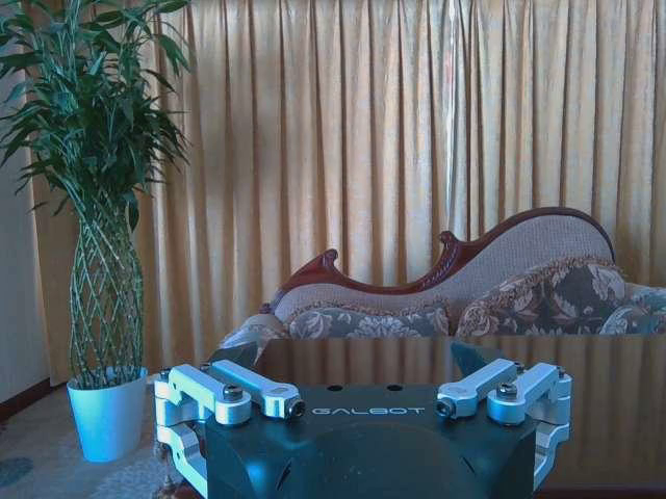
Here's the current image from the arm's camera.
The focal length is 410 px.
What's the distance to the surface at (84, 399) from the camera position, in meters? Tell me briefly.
The z-distance from the camera to the surface at (84, 399) is 1.741 m.

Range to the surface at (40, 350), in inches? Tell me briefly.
The depth of the surface at (40, 350) is 98.2 in.

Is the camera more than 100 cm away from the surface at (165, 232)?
yes

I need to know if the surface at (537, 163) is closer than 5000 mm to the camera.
yes

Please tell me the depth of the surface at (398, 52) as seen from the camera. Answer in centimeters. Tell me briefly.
From the lens, the surface at (398, 52) is about 240.2 cm away.

